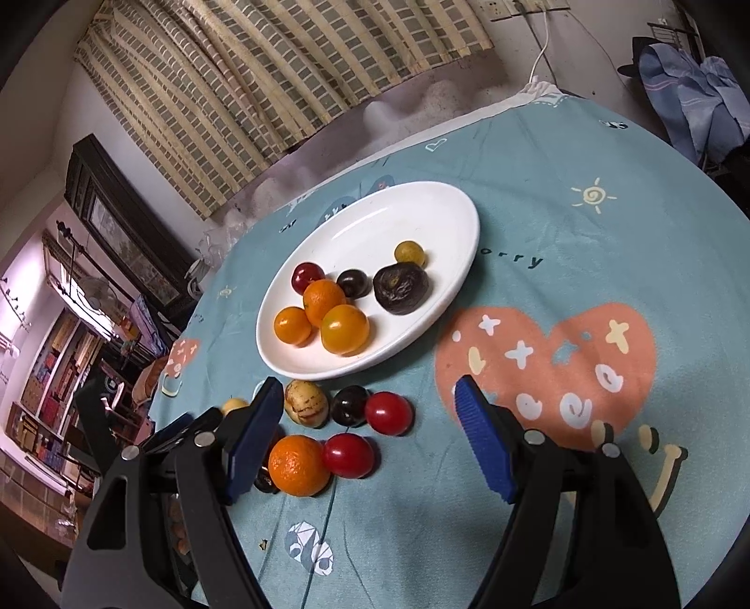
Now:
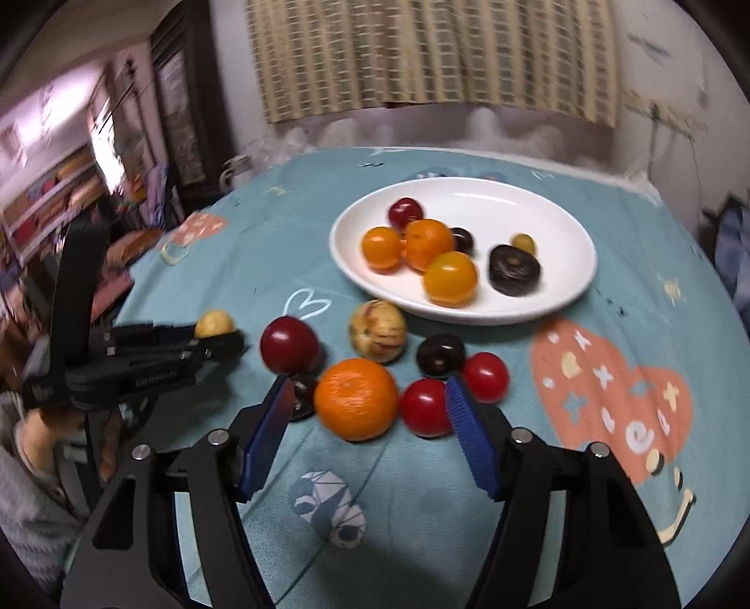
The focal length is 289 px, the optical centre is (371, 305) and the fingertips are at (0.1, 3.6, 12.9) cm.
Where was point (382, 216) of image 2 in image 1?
[291, 289]
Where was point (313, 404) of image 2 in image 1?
[272, 479]
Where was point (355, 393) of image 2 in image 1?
[285, 466]
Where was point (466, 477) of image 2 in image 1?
[394, 504]
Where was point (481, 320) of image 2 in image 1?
[378, 358]
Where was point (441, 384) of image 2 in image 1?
[349, 435]
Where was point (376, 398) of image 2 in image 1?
[299, 465]
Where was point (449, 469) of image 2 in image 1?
[382, 499]
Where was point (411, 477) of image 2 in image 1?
[356, 512]
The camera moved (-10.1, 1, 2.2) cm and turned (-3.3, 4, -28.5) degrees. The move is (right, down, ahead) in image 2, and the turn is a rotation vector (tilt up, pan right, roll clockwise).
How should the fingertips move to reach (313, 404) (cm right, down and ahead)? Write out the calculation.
Same point in image 1: (272, 479)
Lens distortion: too large to triangulate
Depth ≈ 15.9 cm
Right of the camera ≈ -3.3 cm
Down from the camera ≈ 5.8 cm
From the fingertips = (right, down, depth) - fingertips = (-3.3, 5.8, 15.9) - (0.1, 3.6, 12.9) = (-3.4, 2.2, 3.0) cm
Would the fingertips close on that exact spot? no
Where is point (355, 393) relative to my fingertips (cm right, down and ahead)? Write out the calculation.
Same point in image 1: (285, 466)
Lens distortion: too large to triangulate
Depth ≈ 13.8 cm
Right of the camera ≈ -0.8 cm
Down from the camera ≈ 4.4 cm
From the fingertips = (right, down, depth) - fingertips = (-0.8, 4.4, 13.8) - (0.1, 3.6, 12.9) = (-0.9, 0.8, 0.9) cm
Would the fingertips close on that exact spot? maybe
